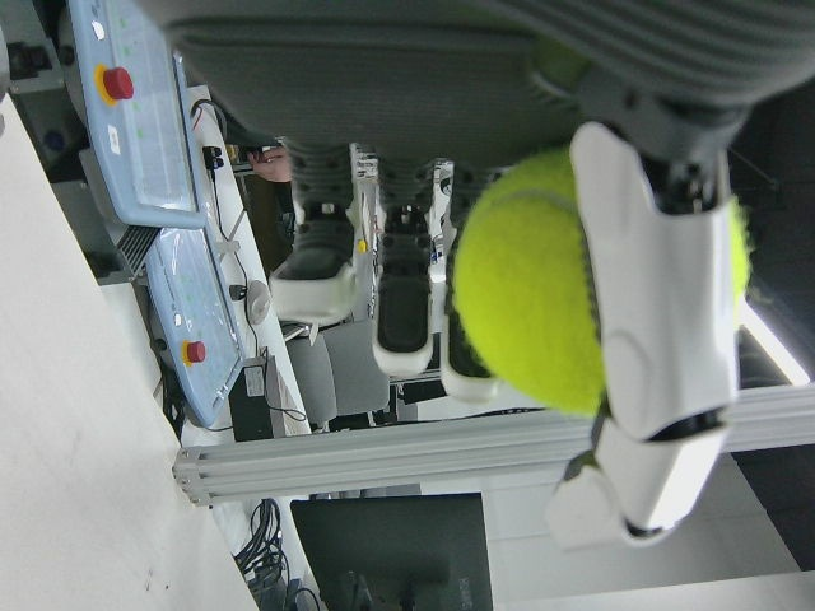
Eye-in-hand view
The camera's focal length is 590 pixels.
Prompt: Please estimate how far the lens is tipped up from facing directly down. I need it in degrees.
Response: 86

